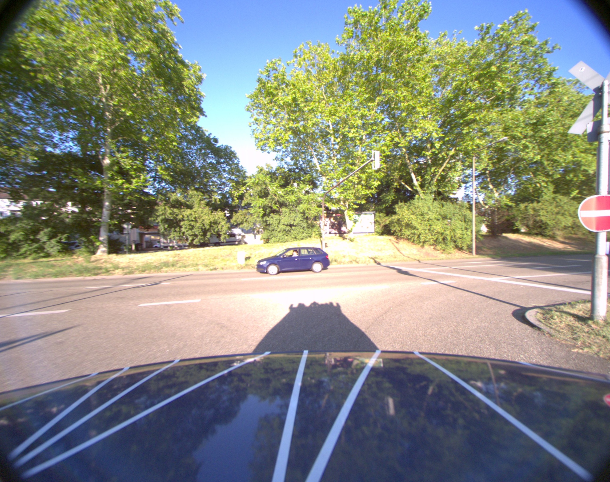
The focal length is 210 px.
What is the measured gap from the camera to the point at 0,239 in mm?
18928

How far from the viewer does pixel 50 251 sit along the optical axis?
69.0 ft

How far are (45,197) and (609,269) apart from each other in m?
37.8

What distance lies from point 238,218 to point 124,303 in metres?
22.6

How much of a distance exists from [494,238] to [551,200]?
943 cm

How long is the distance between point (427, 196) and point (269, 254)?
18.5 m

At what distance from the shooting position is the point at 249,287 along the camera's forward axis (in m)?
8.61

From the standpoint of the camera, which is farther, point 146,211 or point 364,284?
point 146,211

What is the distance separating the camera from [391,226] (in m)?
25.4

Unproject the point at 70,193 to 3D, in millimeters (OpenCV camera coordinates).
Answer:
(-20180, -4280, 18305)

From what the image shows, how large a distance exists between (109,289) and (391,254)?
19.4m

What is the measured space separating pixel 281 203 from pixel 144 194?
45.3ft

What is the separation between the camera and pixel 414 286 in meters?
8.10

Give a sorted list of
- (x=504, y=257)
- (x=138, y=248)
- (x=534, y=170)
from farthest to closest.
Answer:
1. (x=138, y=248)
2. (x=534, y=170)
3. (x=504, y=257)

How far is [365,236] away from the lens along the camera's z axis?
87.7ft

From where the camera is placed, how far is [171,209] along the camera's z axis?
19.6 meters

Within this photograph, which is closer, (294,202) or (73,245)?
(294,202)

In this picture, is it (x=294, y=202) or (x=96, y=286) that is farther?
(x=294, y=202)

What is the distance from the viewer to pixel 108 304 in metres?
6.41

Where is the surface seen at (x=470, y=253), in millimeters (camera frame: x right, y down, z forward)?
(16402, 1029, 21365)

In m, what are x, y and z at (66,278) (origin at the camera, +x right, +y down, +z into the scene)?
(-12.86, 1.86, 11.51)

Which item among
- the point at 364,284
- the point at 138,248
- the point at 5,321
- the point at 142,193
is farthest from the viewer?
the point at 138,248

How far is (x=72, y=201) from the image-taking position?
58.3 feet
